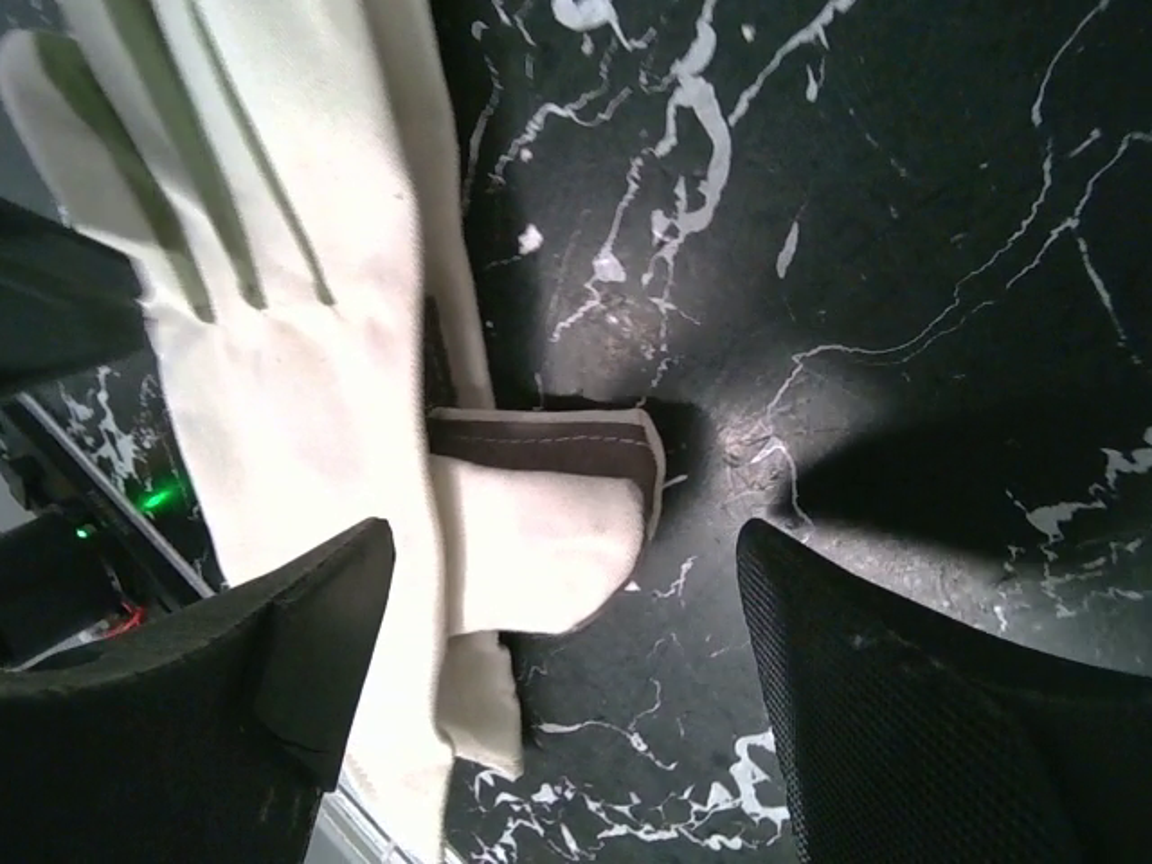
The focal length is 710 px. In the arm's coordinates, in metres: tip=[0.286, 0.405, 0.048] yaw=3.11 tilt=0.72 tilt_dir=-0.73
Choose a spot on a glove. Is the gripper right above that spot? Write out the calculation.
Glove: pixel (278, 301)
Where the gripper would land: (579, 521)
Error right in the picture ≈ -0.100 m
Error up in the picture ≈ 0.034 m
Picture right, in the arm's axes = (cos(yaw), sin(yaw)) = (cos(3.11), sin(3.11)) = (-1.000, 0.032)
Picture up, in the arm's axes = (-sin(yaw), cos(yaw)) = (-0.032, -1.000)
Move = error right · picture right + error up · picture up = -0.100 · (-1.000, 0.032) + 0.034 · (-0.032, -1.000) = (0.099, -0.037) m
New position = tip + move = (0.286, 0.405) + (0.099, -0.037) = (0.385, 0.368) m
Length of the move = √(0.099² + (-0.037)²) = 0.106 m
Lined up (within 0.02 m)? 0.106 ≥ 0.02, so no
